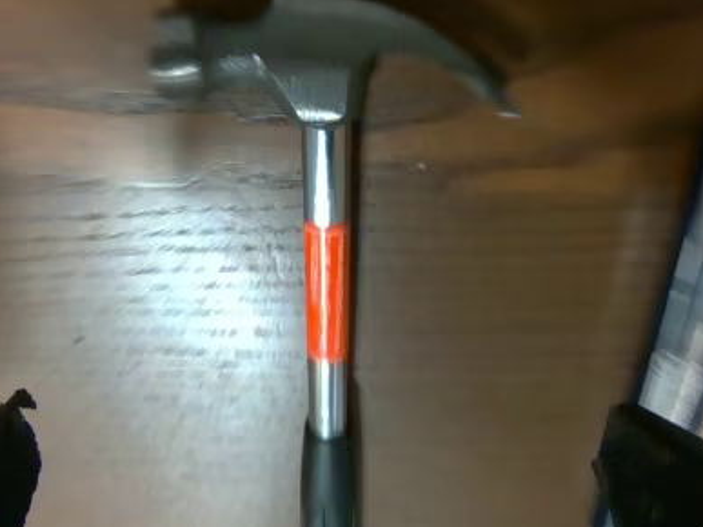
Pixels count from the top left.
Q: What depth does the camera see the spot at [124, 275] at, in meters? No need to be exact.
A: 0.14
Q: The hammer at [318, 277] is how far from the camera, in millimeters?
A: 128
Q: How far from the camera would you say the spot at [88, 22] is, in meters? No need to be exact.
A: 0.11
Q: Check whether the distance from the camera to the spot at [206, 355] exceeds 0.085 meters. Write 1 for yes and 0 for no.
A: 1
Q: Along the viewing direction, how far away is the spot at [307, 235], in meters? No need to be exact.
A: 0.12
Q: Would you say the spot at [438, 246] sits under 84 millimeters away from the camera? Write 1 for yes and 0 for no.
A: 0
